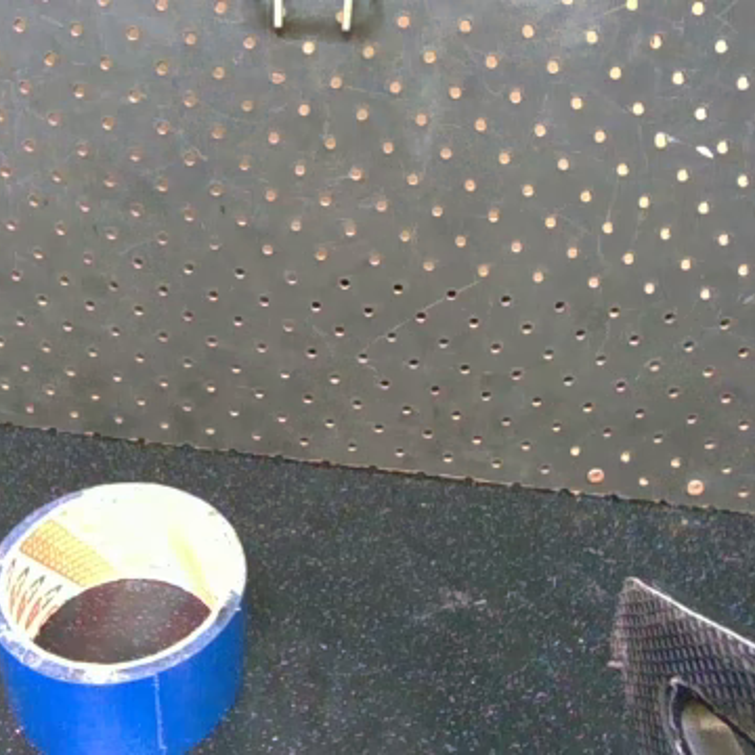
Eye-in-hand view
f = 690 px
**Question:** how far is the hand from the tape roll near 118,615 at the finger tips
Give it in centimeters. A rough figure will do.
**Answer:** 21 cm.

